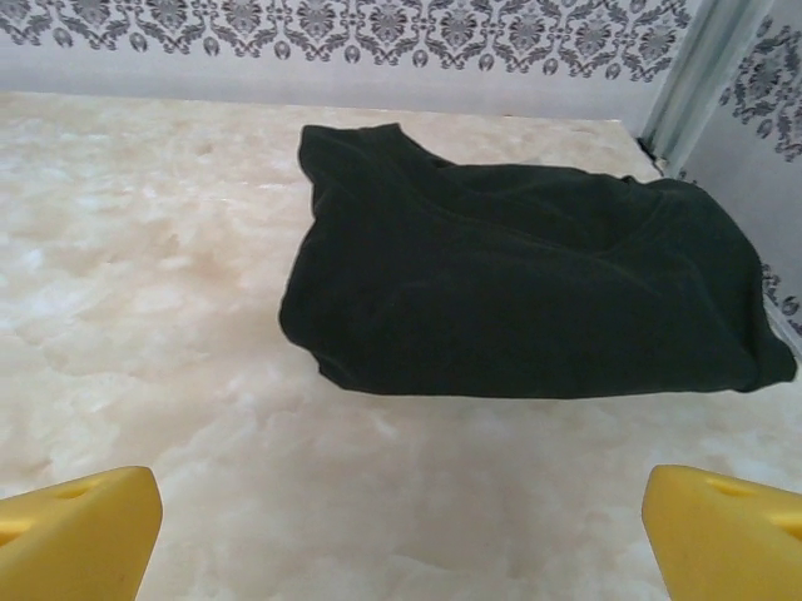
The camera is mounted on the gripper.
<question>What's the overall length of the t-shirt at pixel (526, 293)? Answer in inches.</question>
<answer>8.8</answer>
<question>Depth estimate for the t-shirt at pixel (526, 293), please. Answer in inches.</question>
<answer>8.9</answer>
